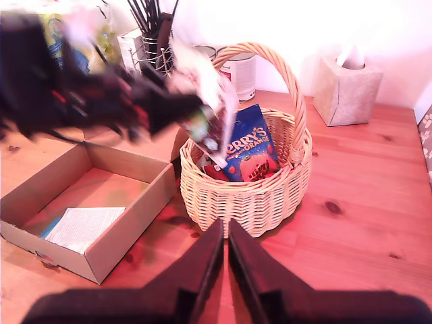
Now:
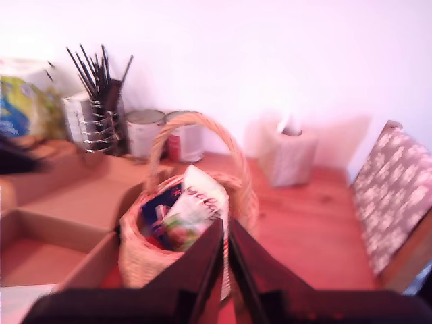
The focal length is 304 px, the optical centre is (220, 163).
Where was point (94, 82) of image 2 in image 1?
[145, 18]
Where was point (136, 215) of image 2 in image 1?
[191, 148]
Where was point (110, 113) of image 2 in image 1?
[162, 50]
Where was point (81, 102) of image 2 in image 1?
[134, 39]
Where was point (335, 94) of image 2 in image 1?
[408, 20]
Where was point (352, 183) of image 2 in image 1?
[417, 124]
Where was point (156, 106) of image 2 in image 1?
[207, 42]
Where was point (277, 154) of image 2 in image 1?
[335, 90]
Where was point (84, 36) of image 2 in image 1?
out of view
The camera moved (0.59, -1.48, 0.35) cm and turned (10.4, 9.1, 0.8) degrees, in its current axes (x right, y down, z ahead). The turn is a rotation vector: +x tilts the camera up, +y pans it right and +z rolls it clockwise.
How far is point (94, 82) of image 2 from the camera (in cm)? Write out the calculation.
Match in image 1: (145, 18)
Lens distortion: small
Corrected for the turn = (145, 18) rotated by (-10.4, -9.1, -0.8) degrees = (97, 77)
Disparity in y = 77 - 82 = -5 px, too small to triangulate
Estimated depth ~ 79.0 cm
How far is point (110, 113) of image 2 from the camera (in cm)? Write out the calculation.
Match in image 1: (162, 50)
Lens distortion: small
Corrected for the turn = (162, 50) rotated by (-10.4, -9.1, -0.8) degrees = (113, 107)
Disparity in y = 107 - 113 = -6 px, too small to triangulate
Estimated depth ~ 78.4 cm
